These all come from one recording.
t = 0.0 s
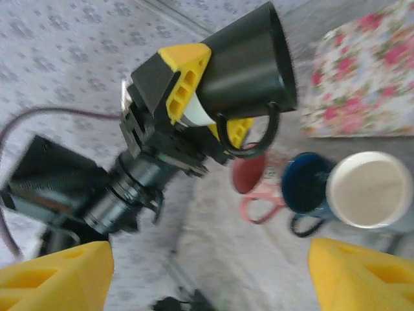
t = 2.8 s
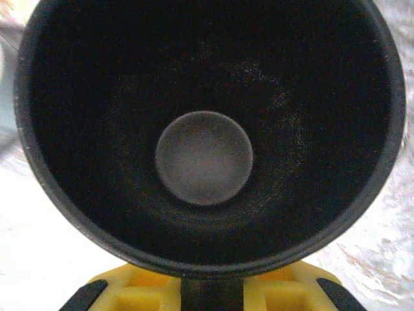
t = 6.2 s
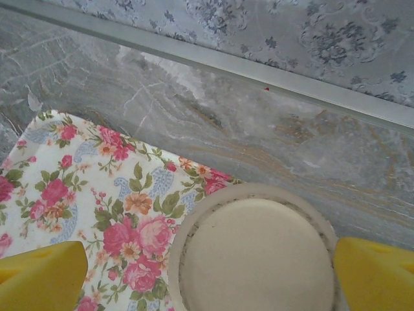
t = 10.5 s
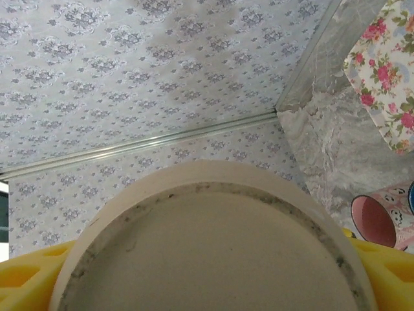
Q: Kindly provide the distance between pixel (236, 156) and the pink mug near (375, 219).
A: Roughly 51.9 cm
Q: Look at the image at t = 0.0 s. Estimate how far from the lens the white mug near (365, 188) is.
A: Roughly 29.3 cm
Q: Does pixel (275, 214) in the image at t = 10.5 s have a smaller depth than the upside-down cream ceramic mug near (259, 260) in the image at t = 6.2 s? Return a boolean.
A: True
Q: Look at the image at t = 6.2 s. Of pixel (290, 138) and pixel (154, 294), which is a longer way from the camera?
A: Pixel (290, 138)
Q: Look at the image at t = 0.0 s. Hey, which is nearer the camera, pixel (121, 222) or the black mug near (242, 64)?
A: The black mug near (242, 64)
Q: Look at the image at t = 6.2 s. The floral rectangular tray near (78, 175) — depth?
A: Roughly 24.0 cm
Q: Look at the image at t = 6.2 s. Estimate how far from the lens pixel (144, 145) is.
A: Roughly 22.6 cm
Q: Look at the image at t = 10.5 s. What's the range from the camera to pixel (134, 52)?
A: Roughly 52.7 cm
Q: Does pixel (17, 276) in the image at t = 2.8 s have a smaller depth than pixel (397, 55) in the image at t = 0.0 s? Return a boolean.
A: True
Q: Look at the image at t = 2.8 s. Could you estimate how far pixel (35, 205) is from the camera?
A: Roughly 27.0 cm
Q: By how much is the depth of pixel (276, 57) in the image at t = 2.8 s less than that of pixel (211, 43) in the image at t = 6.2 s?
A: 19.0 cm
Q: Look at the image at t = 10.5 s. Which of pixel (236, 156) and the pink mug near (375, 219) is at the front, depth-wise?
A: The pink mug near (375, 219)
